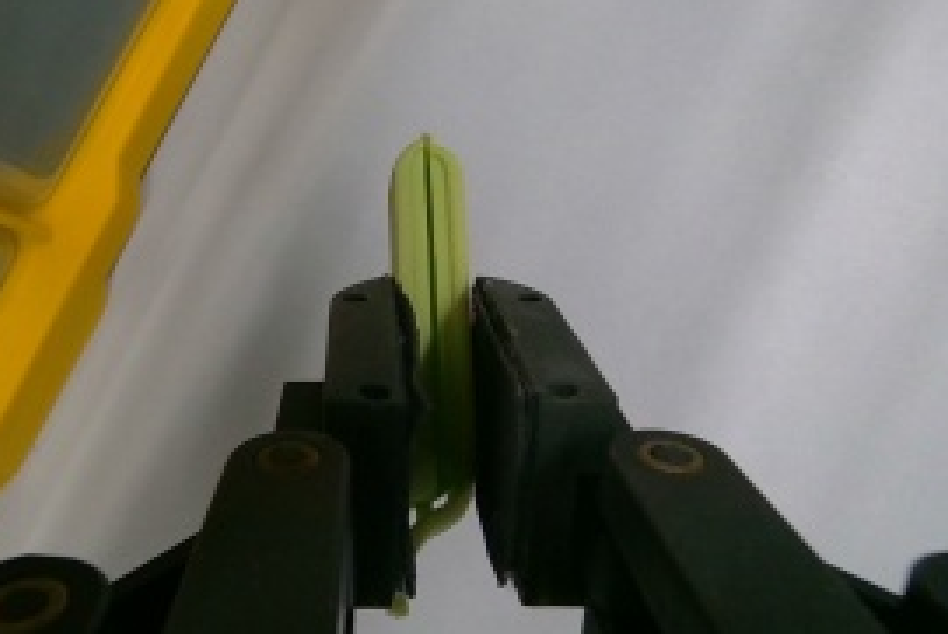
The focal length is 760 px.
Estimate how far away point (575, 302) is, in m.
0.19
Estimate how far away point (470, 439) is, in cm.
9.7
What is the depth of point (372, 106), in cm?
19.4
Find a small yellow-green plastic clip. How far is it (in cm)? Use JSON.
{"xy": [428, 201], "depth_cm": 9.8}
